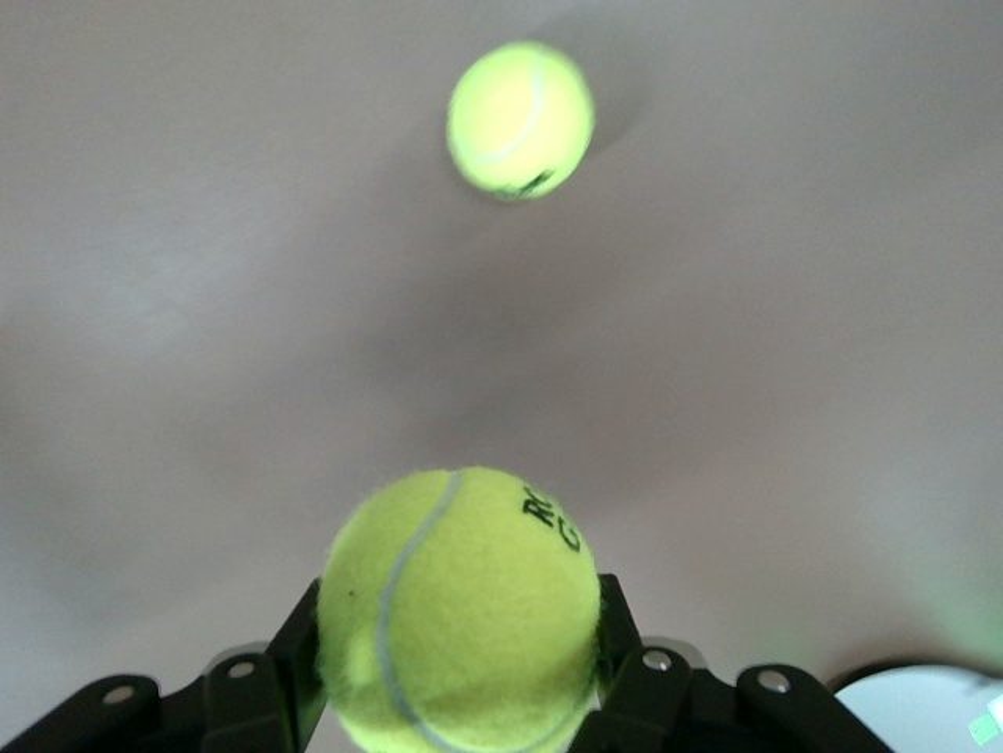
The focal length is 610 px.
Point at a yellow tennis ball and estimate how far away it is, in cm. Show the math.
Location: (521, 124)
Edge pixels: (488, 190), (551, 48)
Apparent size = √((551 − 488)² + (190 − 48)²) = 155 px
Actual size ≈ 6.7 cm
Depth = focal length × actual size / apparent size = 610 × 6.7 / 155 = 26.4 cm
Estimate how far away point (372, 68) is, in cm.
31.2
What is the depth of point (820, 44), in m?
0.290
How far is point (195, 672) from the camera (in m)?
0.605
